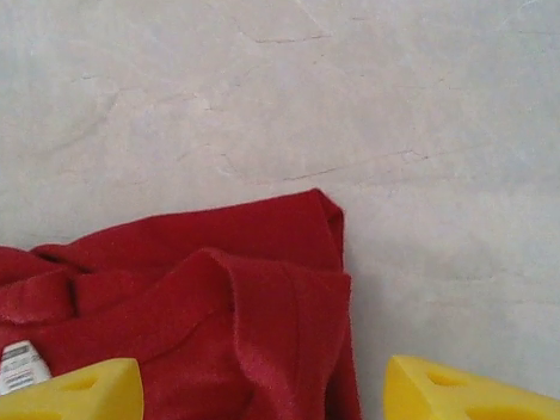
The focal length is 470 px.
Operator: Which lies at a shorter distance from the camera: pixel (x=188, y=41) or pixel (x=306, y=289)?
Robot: Pixel (x=306, y=289)
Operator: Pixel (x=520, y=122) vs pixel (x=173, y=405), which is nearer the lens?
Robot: Pixel (x=173, y=405)
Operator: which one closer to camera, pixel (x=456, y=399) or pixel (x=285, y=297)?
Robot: Pixel (x=456, y=399)
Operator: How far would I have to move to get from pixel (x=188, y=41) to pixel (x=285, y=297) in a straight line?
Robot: 0.154 m
